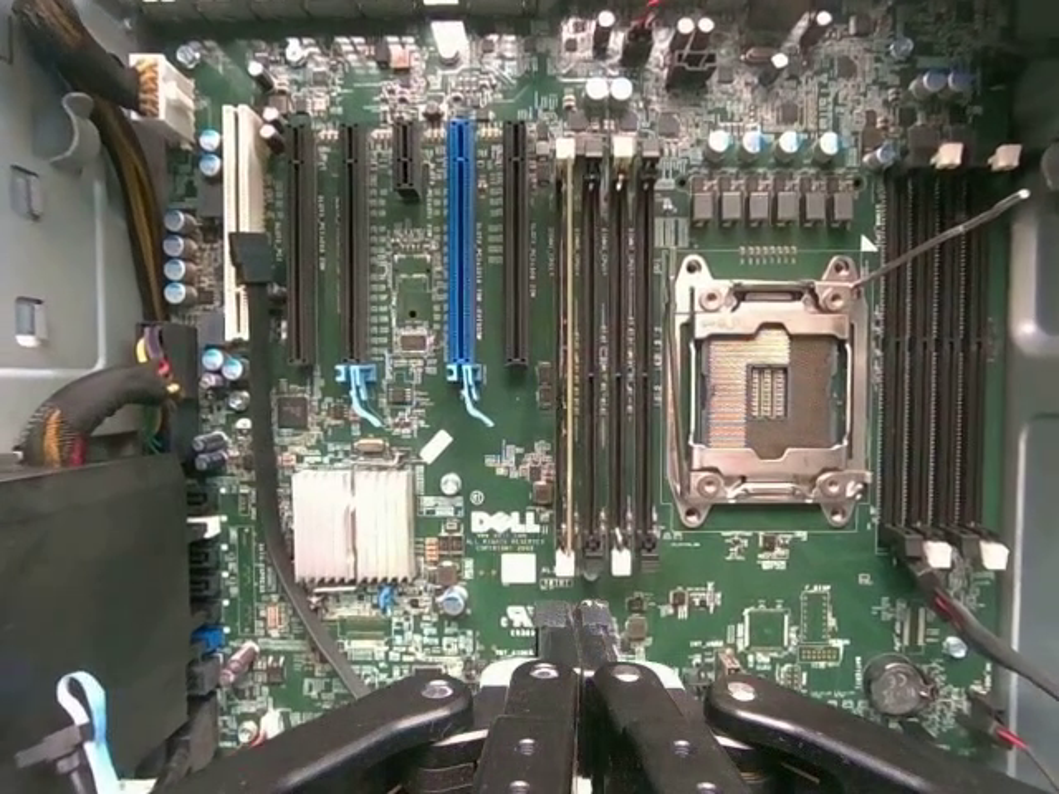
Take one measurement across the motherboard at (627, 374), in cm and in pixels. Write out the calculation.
Real size ≈ 30.2 cm
Opposite edges: (204, 374), (1001, 374)
Size in pixels = 1001 − 204 = 797 px
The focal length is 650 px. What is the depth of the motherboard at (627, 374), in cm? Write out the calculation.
Distance = focal length × real size / size in pixels = 650 × 30.2 / 797 = 24.6 cm
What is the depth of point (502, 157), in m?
0.246
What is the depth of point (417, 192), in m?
0.241
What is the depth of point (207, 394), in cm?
25.1
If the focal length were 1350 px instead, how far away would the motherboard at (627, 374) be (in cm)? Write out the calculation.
Distance = focal length × real size / size in pixels = 1350 × 30.2 / 797 = 51.2 cm
